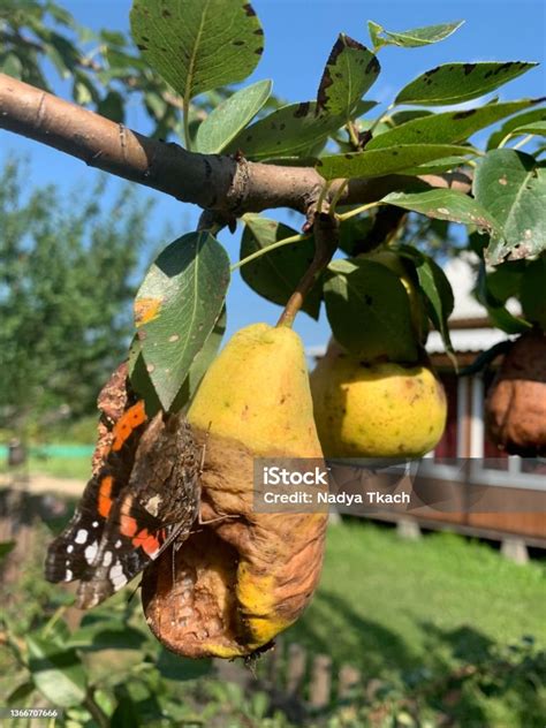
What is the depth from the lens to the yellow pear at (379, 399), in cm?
22.0
